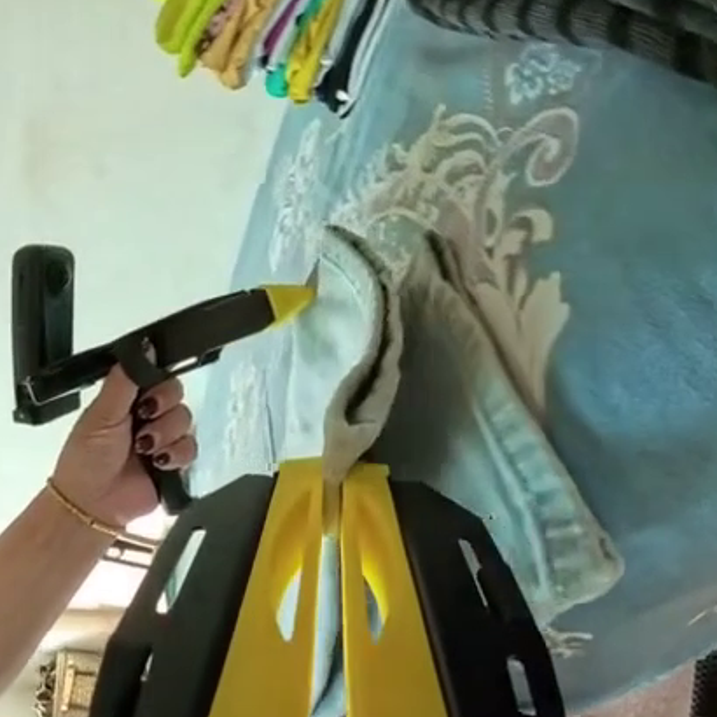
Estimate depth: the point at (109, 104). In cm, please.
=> Seen from the camera, the point at (109, 104) lies at a depth of 87.9 cm.
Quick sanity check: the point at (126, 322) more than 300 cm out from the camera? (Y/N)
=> N
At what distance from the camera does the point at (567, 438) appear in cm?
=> Along the camera's viewing axis, the point at (567, 438) is 18.2 cm out.
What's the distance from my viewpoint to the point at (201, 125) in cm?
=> The distance from the camera to the point at (201, 125) is 96.3 cm.
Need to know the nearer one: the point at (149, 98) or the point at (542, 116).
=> In this photo, of the point at (149, 98) and the point at (542, 116), the one closer to the camera is the point at (542, 116).
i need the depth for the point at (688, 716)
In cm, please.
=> From where the picture was taken, the point at (688, 716) is about 47.5 cm away.
